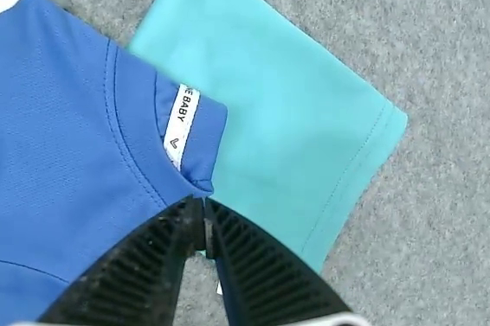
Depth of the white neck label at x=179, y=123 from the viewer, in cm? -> About 18.7 centimetres
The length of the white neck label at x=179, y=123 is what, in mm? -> About 37 millimetres
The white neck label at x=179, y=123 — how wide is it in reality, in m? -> About 0.011 metres
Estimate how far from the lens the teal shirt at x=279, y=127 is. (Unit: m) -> About 0.237 metres
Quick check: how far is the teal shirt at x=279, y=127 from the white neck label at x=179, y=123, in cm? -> About 7.3 centimetres
